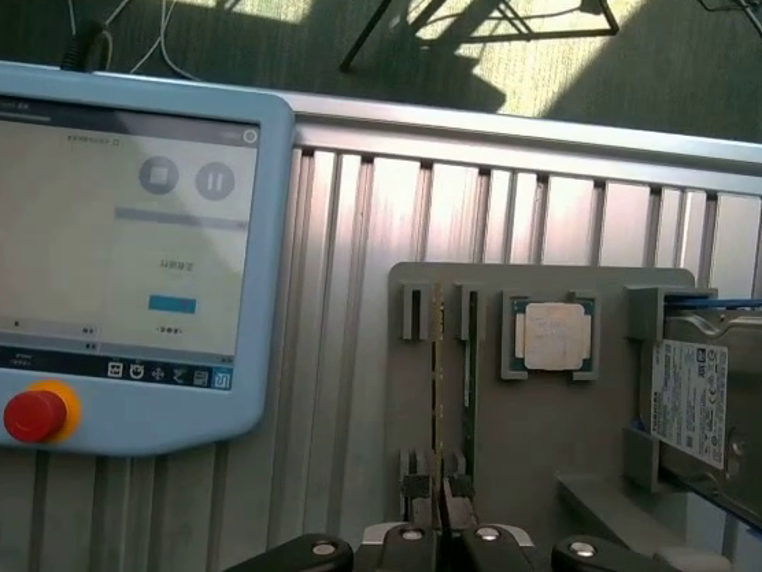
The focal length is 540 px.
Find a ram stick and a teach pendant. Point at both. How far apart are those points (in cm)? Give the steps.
Ram stick: at (468, 368), depth ≈ 35.1 cm
Teach pendant: at (99, 229), depth ≈ 32.4 cm
Gap in the image plane ≈ 24.2 cm
Depth gap = 35.1 − 32.4 = 2.7 cm
Distance = √(gap in the image plane² + depth gap²) = √(24.2² + 2.7²) = 24.4 cm
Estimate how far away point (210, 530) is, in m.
0.359
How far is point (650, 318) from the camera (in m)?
0.334
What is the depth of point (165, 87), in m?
0.326
